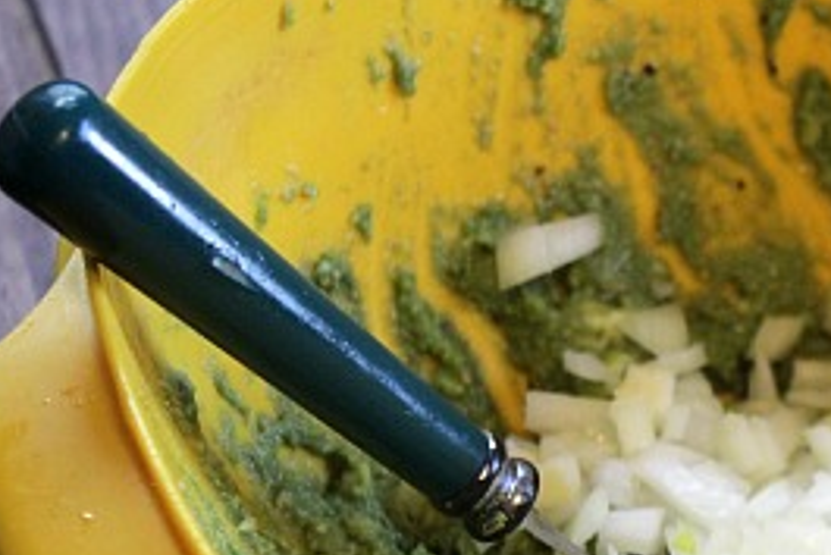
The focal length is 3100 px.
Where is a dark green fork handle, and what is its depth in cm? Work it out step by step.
Pixel: (243, 296)
Endpoints: (10, 108), (518, 515)
Apparent size = sqrt((518 - 10)^2 + (515 - 108)^2) = 651 px
True size ≈ 9.6 cm
Distance from the camera = focal length * true size / apparent size = 3100 * 9.6 / 651 = 45.7 cm
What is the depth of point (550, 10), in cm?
55.7
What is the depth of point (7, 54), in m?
0.636
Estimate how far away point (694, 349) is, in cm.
58.9
